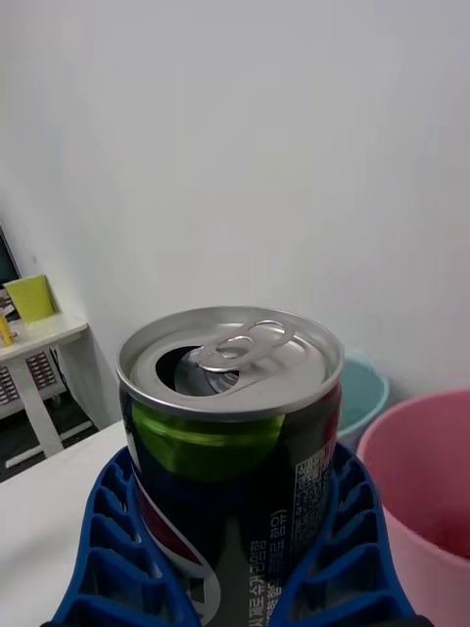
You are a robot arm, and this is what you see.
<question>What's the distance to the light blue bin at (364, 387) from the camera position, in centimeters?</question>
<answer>38.3</answer>
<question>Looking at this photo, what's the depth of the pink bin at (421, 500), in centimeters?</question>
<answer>31.1</answer>
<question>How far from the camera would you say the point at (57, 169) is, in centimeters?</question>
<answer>106.8</answer>
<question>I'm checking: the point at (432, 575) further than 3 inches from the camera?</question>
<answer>Yes.</answer>
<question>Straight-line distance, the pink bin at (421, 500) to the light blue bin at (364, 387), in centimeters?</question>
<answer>11.0</answer>
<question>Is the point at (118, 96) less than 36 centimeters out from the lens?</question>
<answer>No.</answer>
